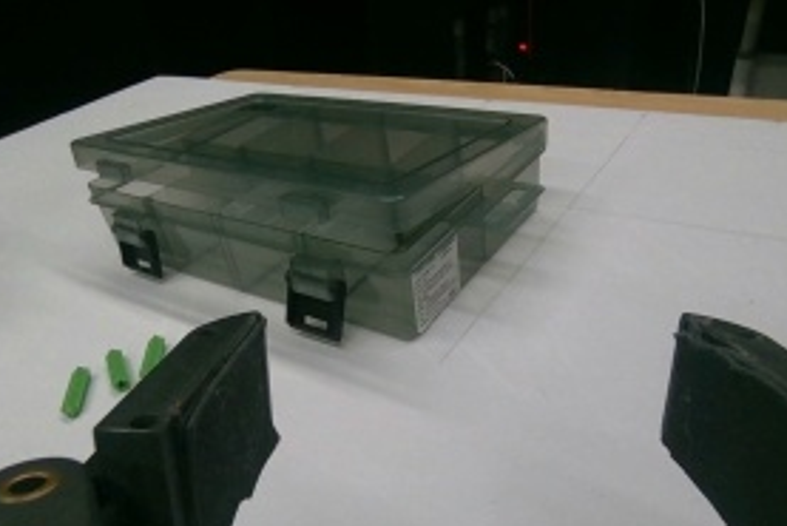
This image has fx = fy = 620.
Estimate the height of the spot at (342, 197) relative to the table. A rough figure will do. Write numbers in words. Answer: sixty-two millimetres
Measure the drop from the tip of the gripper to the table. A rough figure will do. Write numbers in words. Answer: seventy-eight millimetres
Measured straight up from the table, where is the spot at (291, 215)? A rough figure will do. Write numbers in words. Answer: fifty-one millimetres
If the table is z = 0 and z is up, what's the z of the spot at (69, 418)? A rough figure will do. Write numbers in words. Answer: zero millimetres
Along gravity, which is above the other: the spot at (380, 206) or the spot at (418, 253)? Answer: the spot at (380, 206)
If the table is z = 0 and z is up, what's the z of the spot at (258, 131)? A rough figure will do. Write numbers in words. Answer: forty-one millimetres
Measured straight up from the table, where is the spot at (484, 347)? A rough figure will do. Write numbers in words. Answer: zero millimetres
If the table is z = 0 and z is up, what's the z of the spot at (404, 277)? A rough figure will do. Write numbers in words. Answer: thirty-two millimetres
